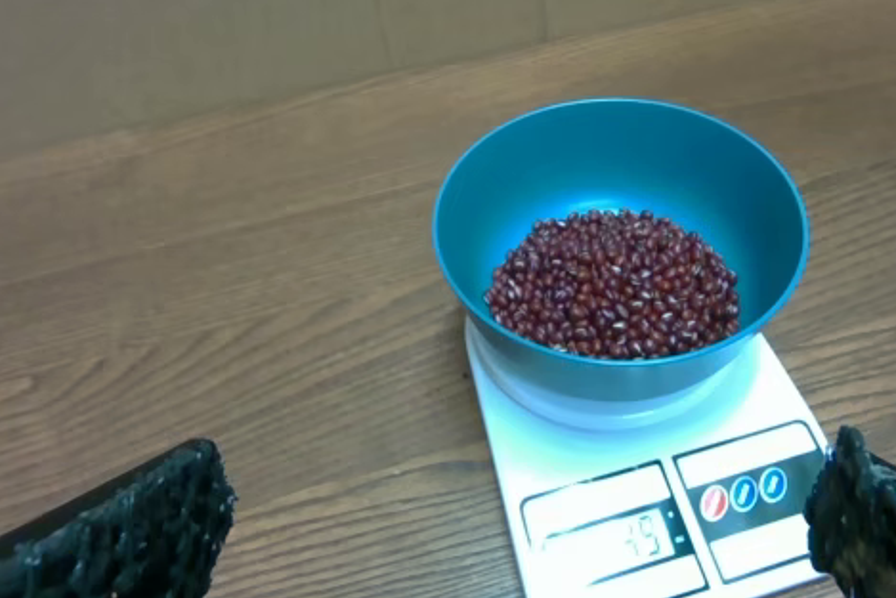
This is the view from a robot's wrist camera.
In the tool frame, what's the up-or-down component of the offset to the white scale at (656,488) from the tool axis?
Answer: Estimate: 145 mm down.
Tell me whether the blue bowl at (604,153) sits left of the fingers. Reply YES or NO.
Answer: NO
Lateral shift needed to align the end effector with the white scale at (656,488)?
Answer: 56 mm to the right, more or less.
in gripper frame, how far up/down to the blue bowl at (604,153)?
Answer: It's 31 mm down.
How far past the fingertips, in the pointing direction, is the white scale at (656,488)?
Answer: 135 mm ahead.
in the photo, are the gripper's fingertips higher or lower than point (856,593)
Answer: The gripper's fingertips are higher in the photo.
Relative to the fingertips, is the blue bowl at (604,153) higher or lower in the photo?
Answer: The blue bowl at (604,153) is higher in the photo.
